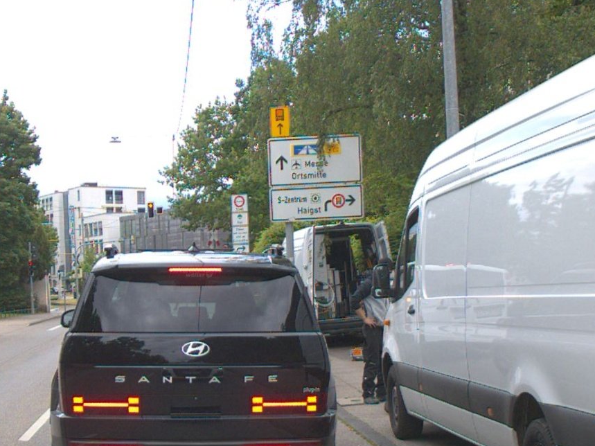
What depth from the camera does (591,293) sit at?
230 inches

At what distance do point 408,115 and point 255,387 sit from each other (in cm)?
1527

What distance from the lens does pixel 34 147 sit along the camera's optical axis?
60031 mm

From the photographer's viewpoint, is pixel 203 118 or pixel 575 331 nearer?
pixel 575 331

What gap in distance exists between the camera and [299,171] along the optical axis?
2428 cm

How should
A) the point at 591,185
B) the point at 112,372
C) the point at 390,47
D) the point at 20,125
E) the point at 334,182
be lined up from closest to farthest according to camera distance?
1. the point at 591,185
2. the point at 112,372
3. the point at 390,47
4. the point at 334,182
5. the point at 20,125

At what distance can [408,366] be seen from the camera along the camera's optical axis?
408 inches

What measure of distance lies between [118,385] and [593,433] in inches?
107

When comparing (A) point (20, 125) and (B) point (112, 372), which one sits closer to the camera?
(B) point (112, 372)

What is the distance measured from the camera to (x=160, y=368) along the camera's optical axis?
6516 millimetres

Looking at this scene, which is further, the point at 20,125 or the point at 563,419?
the point at 20,125

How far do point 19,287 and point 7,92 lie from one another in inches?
616

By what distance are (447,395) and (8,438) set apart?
14.9ft

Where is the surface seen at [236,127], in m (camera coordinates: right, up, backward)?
(-3.44, 5.13, -63.15)

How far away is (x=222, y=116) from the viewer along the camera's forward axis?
64340 millimetres

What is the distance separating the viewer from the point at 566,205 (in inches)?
247

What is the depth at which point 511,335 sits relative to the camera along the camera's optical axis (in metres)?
7.12

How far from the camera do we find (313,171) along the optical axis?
79.6 feet

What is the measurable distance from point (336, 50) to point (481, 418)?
16044mm

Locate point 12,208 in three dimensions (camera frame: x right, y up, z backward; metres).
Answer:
(-15.05, 0.75, -58.11)

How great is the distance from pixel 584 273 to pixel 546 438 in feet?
3.74

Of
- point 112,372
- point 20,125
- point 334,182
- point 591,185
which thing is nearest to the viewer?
point 591,185

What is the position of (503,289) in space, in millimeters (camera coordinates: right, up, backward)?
(1320, -411, -7345)
